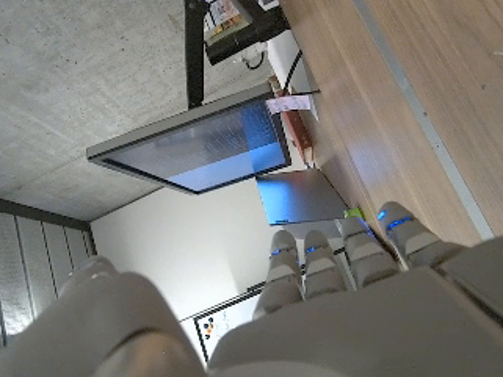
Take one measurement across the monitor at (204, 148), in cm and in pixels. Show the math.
Physical size ≈ 35.7 cm
Edge pixels: (129, 173), (281, 123)
Size in the image = √((281 − 129)² + (173 − 123)²) = 160 px
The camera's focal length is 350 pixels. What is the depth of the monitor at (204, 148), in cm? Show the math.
Distance = focal length × physical size / size in the image = 350 × 35.7 / 160 = 78.1 cm
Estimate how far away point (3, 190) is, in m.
1.88
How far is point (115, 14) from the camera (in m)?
1.22
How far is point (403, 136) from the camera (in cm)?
32.6
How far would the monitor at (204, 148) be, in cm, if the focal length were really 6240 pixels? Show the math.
Distance = focal length × physical size / size in the image = 6240 × 35.7 / 160 = 1392.3 cm
